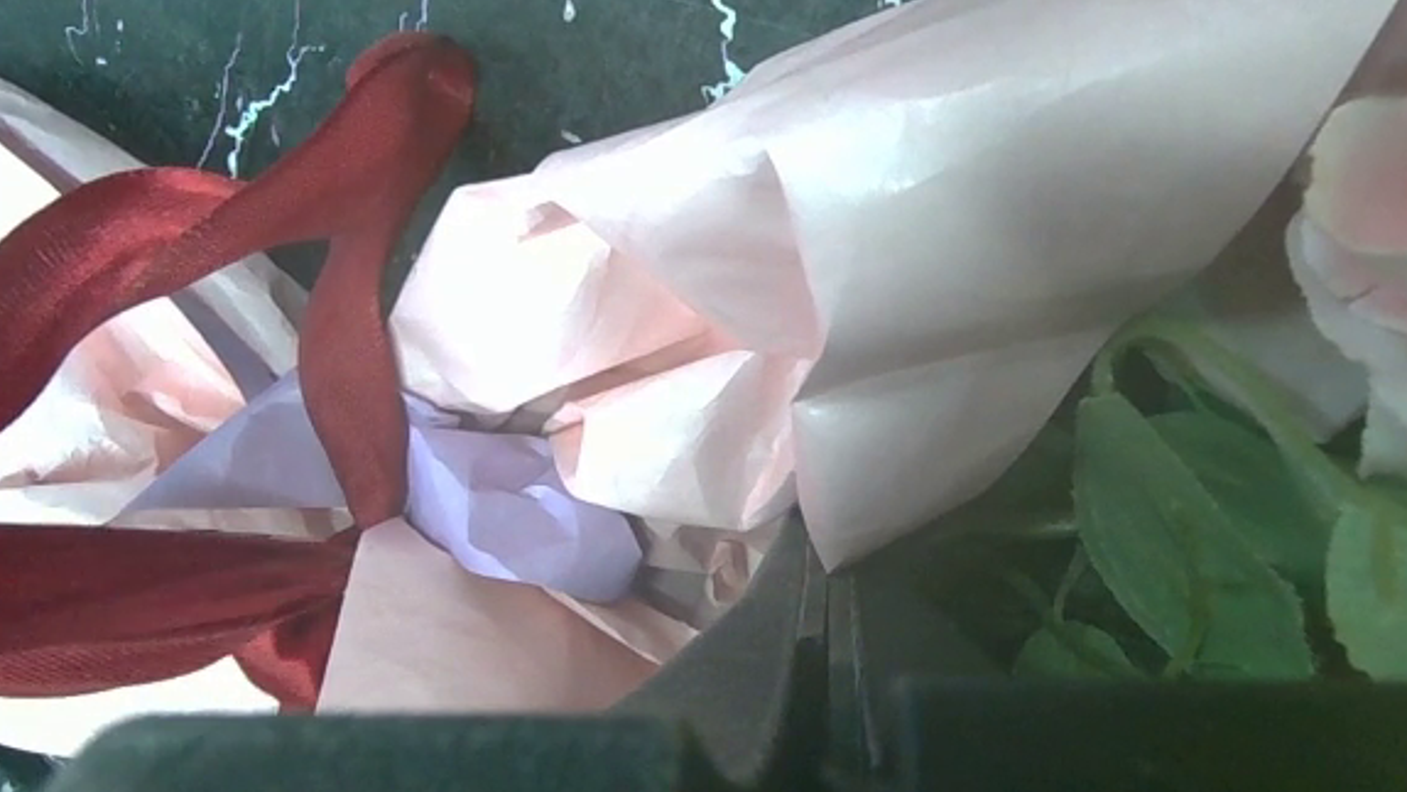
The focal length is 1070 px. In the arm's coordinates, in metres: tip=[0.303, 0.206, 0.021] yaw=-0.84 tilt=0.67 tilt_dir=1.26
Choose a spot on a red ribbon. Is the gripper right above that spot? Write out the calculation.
Red ribbon: at (3, 609)
Where the gripper would land: (822, 489)
Gap right in the image ≈ -0.088 m
Gap up in the image ≈ -0.006 m
Image right, in the arm's axes = (cos(yaw), sin(yaw)) = (cos(-0.84), sin(-0.84)) = (0.667, -0.745)
Image up, in the arm's axes = (-sin(yaw), cos(yaw)) = (0.745, 0.667)
Move = gap right * image right + gap up * image up = -0.088 * (0.667, -0.745) + (-0.006) * (0.745, 0.667) = (-0.063, 0.062) m
Goal = tip + move = (0.303, 0.206) + (-0.063, 0.062) = (0.240, 0.268) m
Length of the move = sqrt((-0.063)^2 + 0.062^2) = 0.088 m
Lined up (within 0.02 m)? 0.088 >= 0.02, so no
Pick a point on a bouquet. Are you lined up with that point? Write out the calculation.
Bouquet: at (1261, 283)
Where the gripper would land: (822, 489)
Gap right in the image ≈ 0.058 m
Gap up in the image ≈ 0.044 m
Image right, in the arm's axes = (cos(yaw), sin(yaw)) = (cos(-0.84), sin(-0.84)) = (0.667, -0.745)
Image up, in the arm's axes = (-sin(yaw), cos(yaw)) = (0.745, 0.667)
Move = gap right * image right + gap up * image up = 0.058 * (0.667, -0.745) + 0.044 * (0.745, 0.667) = (0.071, -0.014) m
Goal = tip + move = (0.303, 0.206) + (0.071, -0.014) = (0.374, 0.192) m
Length of the move = sqrt(0.071^2 + (-0.014)^2) = 0.072 m
Lined up (within 0.02 m)? 0.072 >= 0.02, so no
